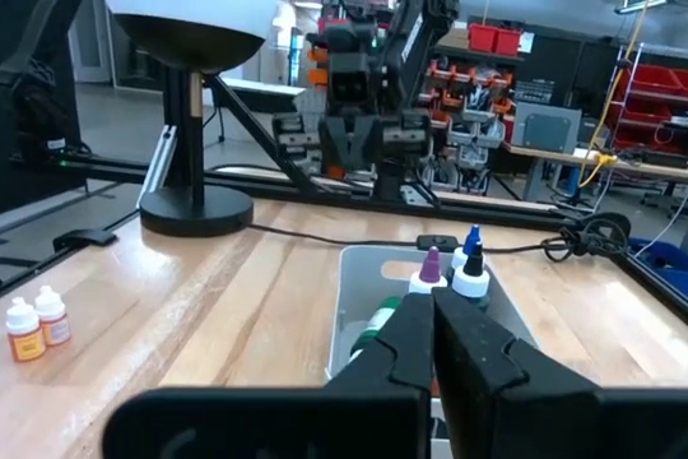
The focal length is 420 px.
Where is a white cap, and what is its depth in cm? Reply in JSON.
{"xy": [22, 316], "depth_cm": 30.0}
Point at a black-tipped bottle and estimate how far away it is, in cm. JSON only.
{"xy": [472, 278], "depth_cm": 31.6}
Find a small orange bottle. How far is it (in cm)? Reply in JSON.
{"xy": [27, 346], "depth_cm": 30.6}
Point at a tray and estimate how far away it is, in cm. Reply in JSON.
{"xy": [367, 287], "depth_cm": 39.7}
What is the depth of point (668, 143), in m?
3.536
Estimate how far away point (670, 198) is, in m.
3.725
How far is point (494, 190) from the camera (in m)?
2.568
